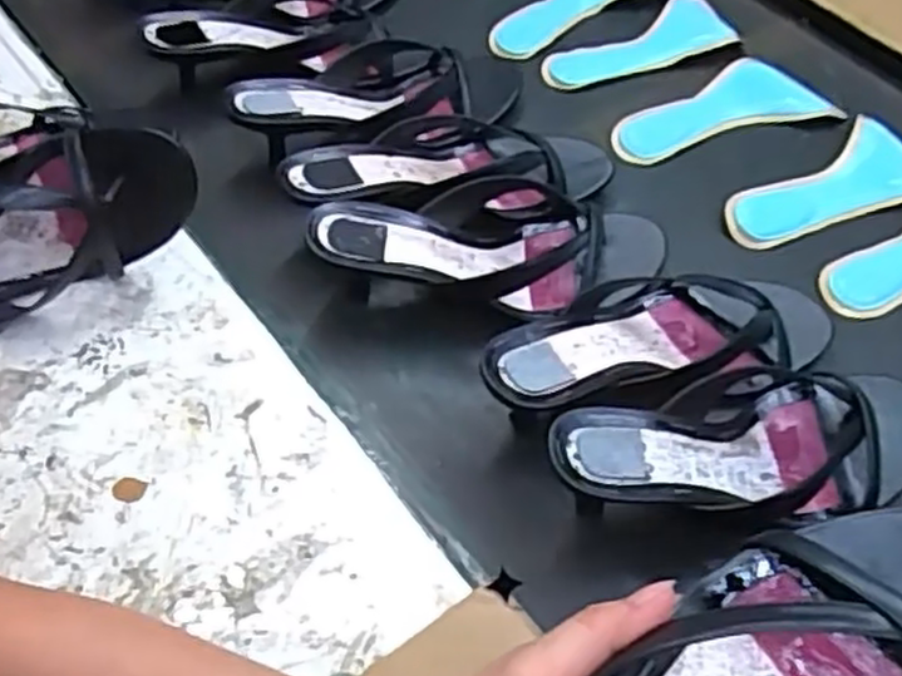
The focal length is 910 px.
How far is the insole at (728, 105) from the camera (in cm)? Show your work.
Edges: (612, 151), (826, 99)
True size ≈ 19.0 cm
Apparent size = √((826 - 612)² + (151 - 99)²) = 220 px
Distance = focal length · true size / apparent size = 910 · 19.0 / 220 = 78.6 cm
